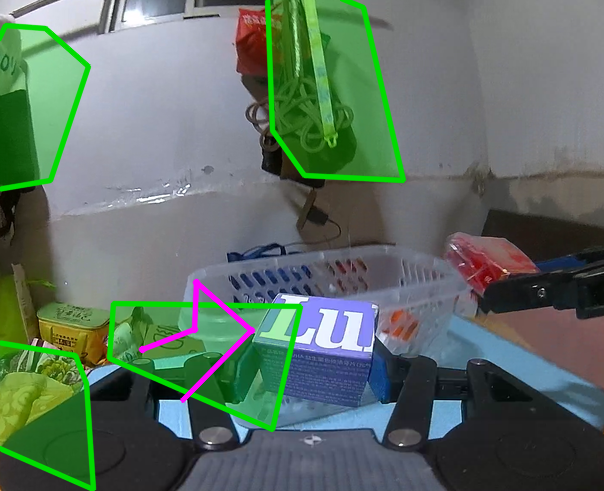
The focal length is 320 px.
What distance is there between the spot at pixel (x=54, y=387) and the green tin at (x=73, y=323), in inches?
~10.1 inches.
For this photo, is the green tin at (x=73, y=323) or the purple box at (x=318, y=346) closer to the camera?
The purple box.
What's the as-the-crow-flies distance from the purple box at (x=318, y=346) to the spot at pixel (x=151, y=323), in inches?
~42.9 inches.
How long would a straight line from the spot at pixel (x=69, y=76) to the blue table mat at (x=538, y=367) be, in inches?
~59.1 inches.
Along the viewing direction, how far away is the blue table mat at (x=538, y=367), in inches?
~11.9 inches.
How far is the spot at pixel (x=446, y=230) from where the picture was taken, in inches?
~49.8 inches.
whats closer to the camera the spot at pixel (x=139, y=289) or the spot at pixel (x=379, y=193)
The spot at pixel (x=139, y=289).
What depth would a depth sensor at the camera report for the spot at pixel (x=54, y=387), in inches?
~24.0 inches.
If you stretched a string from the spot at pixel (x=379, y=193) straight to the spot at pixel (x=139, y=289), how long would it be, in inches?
~37.2 inches.
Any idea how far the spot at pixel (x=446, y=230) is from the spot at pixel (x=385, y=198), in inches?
~12.9 inches.
